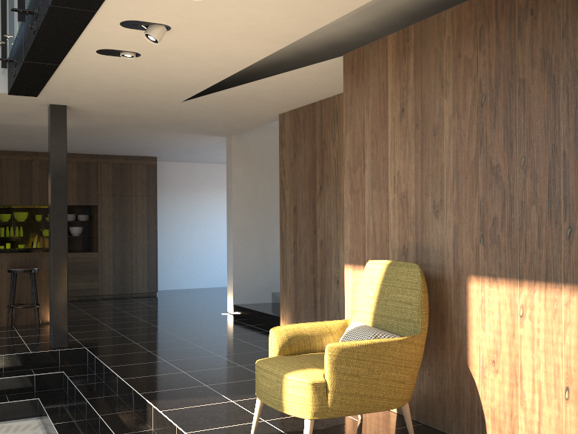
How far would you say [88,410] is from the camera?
222 inches

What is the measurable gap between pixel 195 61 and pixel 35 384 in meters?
3.75

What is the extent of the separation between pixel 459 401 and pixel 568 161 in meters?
1.63

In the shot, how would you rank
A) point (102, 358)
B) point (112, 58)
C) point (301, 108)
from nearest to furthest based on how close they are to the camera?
1. point (112, 58)
2. point (102, 358)
3. point (301, 108)

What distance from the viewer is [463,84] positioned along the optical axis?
405 centimetres

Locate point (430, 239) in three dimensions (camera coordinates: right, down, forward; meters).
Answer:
(0.93, 0.15, 4.33)

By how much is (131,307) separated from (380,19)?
23.1 ft

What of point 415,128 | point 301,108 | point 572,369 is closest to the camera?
point 572,369

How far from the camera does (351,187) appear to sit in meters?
5.15

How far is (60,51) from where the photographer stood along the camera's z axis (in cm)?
500

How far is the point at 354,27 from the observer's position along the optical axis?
562cm

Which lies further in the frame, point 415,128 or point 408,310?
point 415,128

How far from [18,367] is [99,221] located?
5.62m

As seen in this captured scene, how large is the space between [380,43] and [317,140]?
246cm

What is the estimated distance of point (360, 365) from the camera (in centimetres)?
370

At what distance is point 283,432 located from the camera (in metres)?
4.23

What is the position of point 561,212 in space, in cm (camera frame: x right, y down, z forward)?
(141, -2, 342)

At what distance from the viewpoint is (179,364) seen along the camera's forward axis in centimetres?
632

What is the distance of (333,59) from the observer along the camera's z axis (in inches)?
213

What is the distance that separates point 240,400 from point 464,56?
2.94 m

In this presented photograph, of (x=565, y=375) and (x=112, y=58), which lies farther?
(x=112, y=58)

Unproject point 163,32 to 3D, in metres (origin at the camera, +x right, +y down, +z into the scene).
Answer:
(-0.85, -1.25, 4.47)

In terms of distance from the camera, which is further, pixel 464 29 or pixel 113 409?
pixel 113 409
